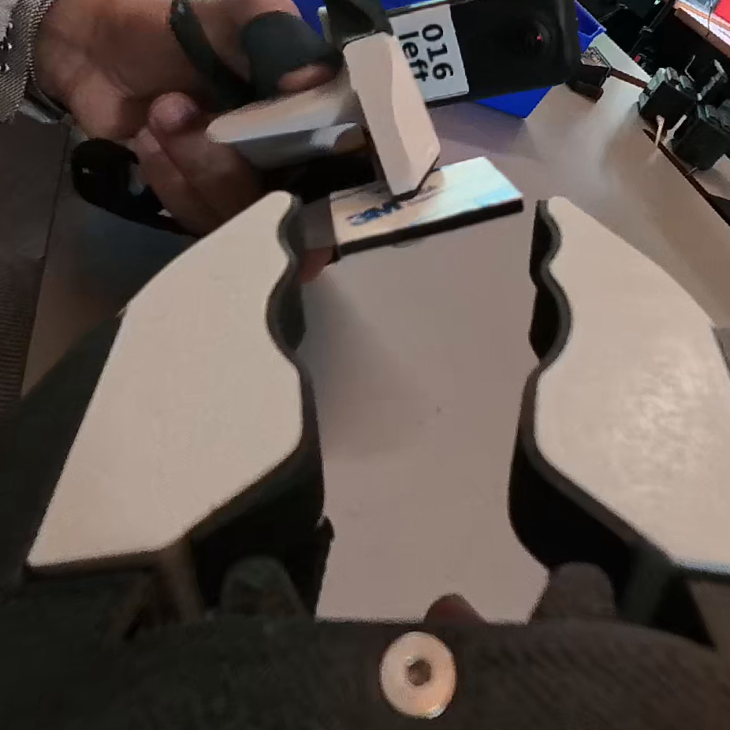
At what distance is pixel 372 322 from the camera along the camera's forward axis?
0.962ft

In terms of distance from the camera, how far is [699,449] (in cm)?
7.5

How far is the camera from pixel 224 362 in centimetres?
8.9

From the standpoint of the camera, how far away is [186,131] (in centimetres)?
20.7

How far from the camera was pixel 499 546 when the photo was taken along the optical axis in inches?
9.75

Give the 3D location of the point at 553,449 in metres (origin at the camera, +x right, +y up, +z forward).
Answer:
(0.023, -0.009, 0.076)

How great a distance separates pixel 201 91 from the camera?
0.709 feet

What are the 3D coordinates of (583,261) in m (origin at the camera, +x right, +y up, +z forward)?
(0.037, 0.018, 0.103)

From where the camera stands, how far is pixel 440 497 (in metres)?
0.25

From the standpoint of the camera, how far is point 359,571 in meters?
0.22

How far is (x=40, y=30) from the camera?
0.764 feet

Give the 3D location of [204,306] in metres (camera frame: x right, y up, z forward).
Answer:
(-0.023, 0.010, 0.098)
